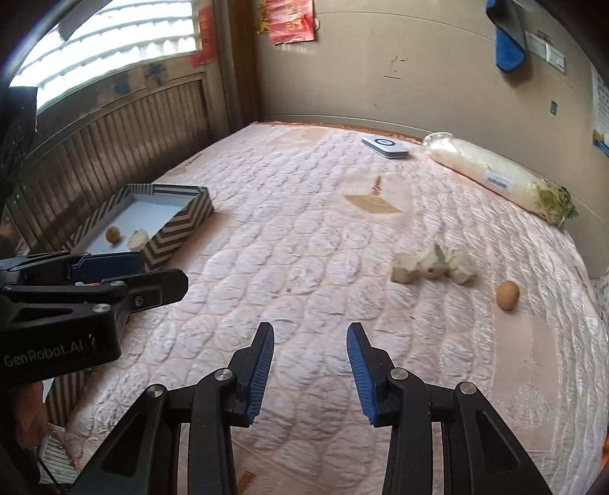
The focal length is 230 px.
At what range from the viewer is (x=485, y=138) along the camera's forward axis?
48.8 cm

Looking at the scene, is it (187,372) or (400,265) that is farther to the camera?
(400,265)

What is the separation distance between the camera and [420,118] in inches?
21.76

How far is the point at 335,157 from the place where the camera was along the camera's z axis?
37.4 cm

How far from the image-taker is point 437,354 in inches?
5.87

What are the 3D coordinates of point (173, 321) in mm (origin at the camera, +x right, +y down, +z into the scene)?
(-115, 44, 177)

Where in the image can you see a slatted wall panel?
(114, 152)

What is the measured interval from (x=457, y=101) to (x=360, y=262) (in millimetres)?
688

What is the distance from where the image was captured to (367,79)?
52.8 cm

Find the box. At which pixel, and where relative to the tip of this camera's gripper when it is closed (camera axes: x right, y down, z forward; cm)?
(179, 225), offset (-14.0, -8.7, 9.9)

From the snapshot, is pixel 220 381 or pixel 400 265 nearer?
pixel 220 381

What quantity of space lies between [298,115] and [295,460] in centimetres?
89.1

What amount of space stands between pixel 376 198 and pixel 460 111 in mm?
573

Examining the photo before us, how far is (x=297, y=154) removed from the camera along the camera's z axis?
0.392 m

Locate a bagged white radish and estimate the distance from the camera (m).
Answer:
(495, 175), 0.278 m

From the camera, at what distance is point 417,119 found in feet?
1.838

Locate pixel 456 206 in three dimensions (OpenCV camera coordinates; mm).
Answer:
(216, -92, 278)

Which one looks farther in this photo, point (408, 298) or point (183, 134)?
point (183, 134)

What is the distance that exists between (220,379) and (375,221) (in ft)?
0.760

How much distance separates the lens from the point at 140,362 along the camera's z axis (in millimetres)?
151

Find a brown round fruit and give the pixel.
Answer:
(508, 295)
